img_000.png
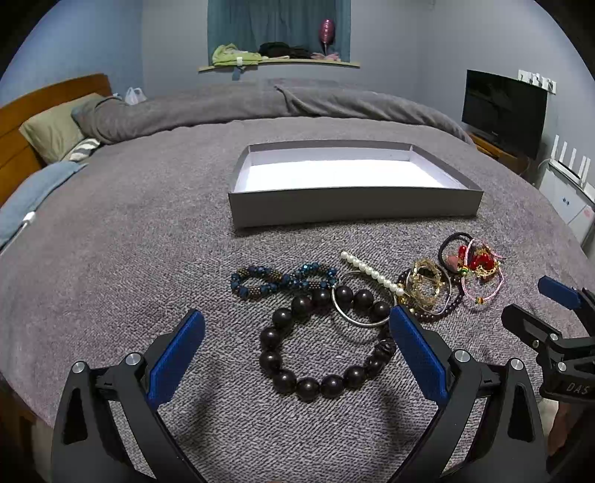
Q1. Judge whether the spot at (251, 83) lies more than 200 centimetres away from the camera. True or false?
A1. false

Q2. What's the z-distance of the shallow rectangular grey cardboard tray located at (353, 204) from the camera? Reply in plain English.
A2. The camera sees the shallow rectangular grey cardboard tray located at (353, 204) at a depth of 20.0 centimetres.

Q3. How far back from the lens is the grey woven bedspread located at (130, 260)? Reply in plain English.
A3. Seen from the camera, the grey woven bedspread located at (130, 260) lies at a depth of 17.6 centimetres.

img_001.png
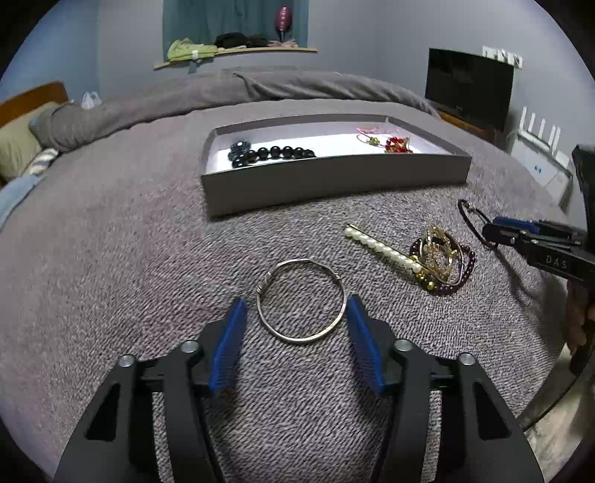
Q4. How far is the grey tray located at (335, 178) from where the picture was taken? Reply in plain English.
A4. The distance from the camera to the grey tray located at (335, 178) is 17.3 centimetres.

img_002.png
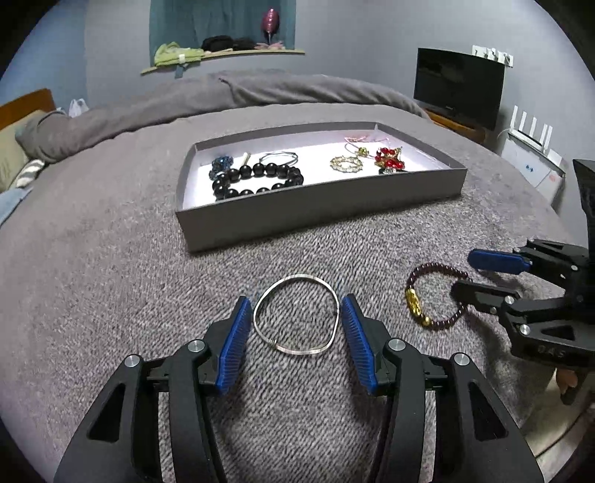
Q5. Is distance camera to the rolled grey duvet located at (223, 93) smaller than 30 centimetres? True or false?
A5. false

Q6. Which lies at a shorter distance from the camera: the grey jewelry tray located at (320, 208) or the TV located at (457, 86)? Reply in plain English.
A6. The grey jewelry tray located at (320, 208) and the TV located at (457, 86) differ in depth, and the closer of them is the grey jewelry tray.

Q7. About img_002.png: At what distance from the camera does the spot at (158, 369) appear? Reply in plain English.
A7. Seen from the camera, the spot at (158, 369) lies at a depth of 6.6 centimetres.

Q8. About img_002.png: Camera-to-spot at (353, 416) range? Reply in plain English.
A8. The depth of the spot at (353, 416) is 9.0 centimetres.

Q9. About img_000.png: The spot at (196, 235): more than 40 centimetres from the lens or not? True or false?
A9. false

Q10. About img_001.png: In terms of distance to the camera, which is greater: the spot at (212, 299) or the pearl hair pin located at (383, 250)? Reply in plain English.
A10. Of the spot at (212, 299) and the pearl hair pin located at (383, 250), the one sitting further away is the pearl hair pin located at (383, 250).

